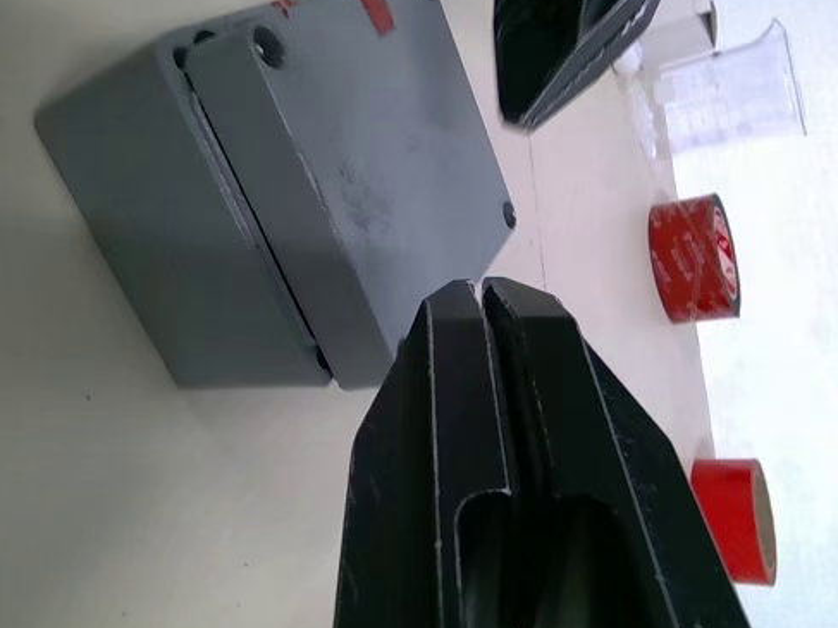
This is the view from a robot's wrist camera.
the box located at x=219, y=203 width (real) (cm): 9.2
